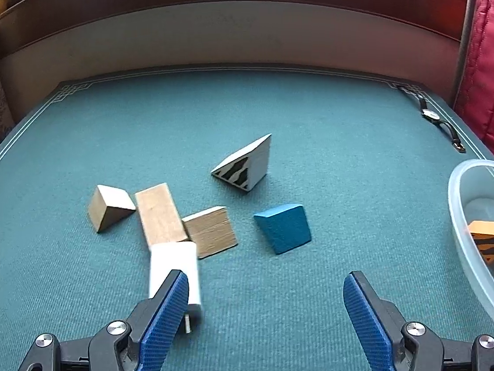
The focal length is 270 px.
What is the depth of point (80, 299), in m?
0.146
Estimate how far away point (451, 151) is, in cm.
29.2
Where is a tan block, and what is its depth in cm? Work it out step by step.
Position in the image: (209, 228)
Opposite edges: (202, 211), (218, 252)
Span in the image = √((218 − 202)² + (252 − 211)²) = 44 px
True span ≈ 3.0 cm
Depth = focal length × true span ÷ span in the image = 270 × 3.0 ÷ 44 = 18.4 cm
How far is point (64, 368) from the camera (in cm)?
5.5
